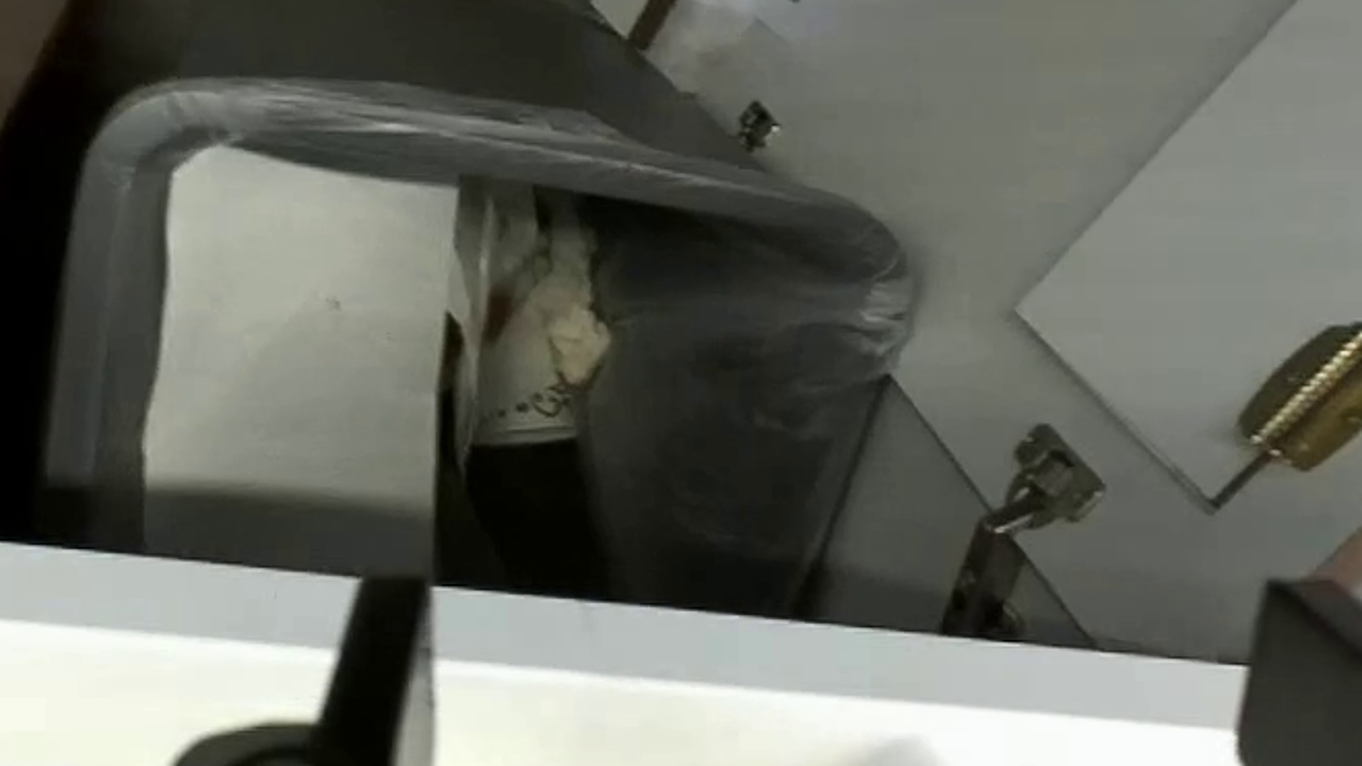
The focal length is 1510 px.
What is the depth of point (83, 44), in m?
1.021
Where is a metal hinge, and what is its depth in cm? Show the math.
Pixel: (1342, 372)
Edges: (1286, 360), (1359, 433)
Size in the image = √((1359 − 1286)² + (433 − 360)²) = 103 px
Actual size ≈ 3.6 cm
Depth = focal length × actual size ÷ size in the image = 1510 × 3.6 ÷ 103 = 52.8 cm
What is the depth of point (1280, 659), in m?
0.153
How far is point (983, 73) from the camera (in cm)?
82.2
